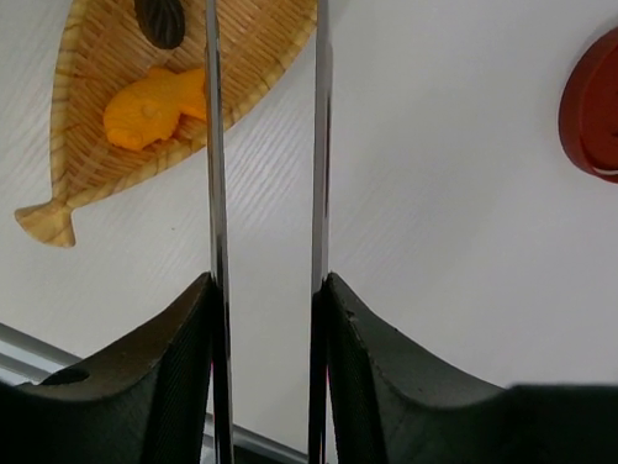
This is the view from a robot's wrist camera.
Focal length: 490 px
Question: Distance of the orange woven tray at (96, 33) from the lens? [cm] Leave out the unit.
Answer: 23.3

Question: For this image, is the spot at pixel (545, 294) less than 80 cm away from the camera? (yes/no)
Answer: yes

Question: Does the gap between the lens and the spot at pixel (428, 330) exceed 80 cm? (yes/no)
Answer: no

Question: checking depth order, the spot at pixel (403, 305) or the spot at pixel (40, 217) nearer the camera?
Answer: spot at pixel (40, 217)

Question: between the spot at pixel (359, 388) and the spot at pixel (193, 0) which is further from camera
Answer: spot at pixel (193, 0)

Question: Compute the norm of the vector from the spot at pixel (428, 330) to the orange woven tray at (96, 33). [cm] Leave out the unit.
Answer: 32.4

